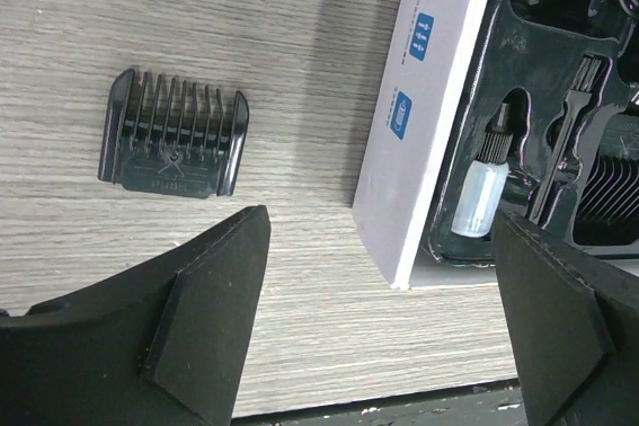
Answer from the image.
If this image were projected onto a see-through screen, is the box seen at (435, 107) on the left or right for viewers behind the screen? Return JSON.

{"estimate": "left"}

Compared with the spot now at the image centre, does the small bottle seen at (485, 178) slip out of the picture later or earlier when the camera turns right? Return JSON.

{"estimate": "later"}

